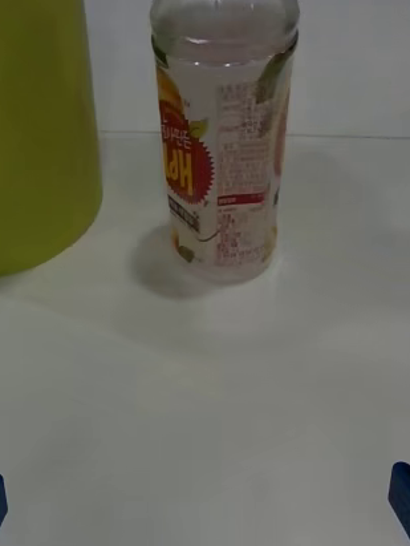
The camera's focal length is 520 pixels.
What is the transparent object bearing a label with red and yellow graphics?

It is a plastic drink bottle.

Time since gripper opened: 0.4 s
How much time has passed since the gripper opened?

The gripper opened 0.4 seconds ago.

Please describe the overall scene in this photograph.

A clear bottle with a colourful printed label stands on a smooth white surface, next to a large yellow-green object that is partly out of view on the left. The background is pale, and dark blue gripper tips appear near the lower left and right edges.

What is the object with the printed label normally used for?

Holding a beverage

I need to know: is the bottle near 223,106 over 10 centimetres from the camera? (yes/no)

yes

